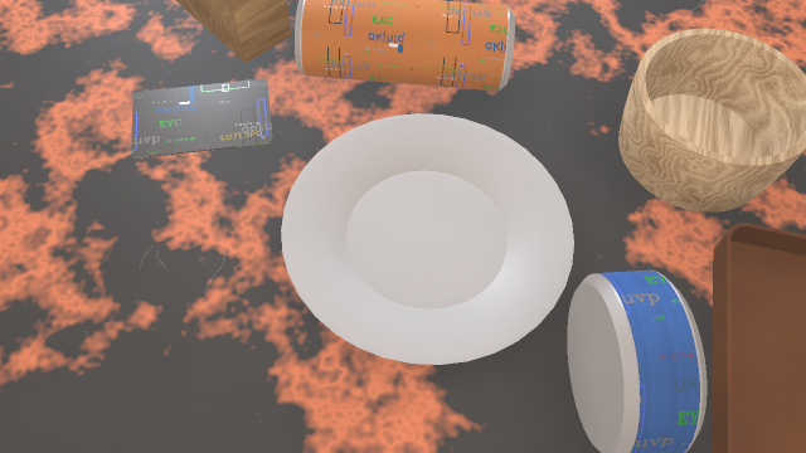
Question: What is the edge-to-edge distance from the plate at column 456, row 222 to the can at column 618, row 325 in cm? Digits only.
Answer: 1.2

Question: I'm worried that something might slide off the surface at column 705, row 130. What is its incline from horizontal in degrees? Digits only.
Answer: 0

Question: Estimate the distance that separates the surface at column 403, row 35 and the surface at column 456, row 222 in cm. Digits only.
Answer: 11.8

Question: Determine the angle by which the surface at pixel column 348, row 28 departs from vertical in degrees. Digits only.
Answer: 55

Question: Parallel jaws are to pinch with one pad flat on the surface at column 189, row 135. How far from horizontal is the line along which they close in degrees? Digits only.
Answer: 90

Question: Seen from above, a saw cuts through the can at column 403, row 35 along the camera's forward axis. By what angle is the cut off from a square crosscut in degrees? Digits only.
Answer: 5

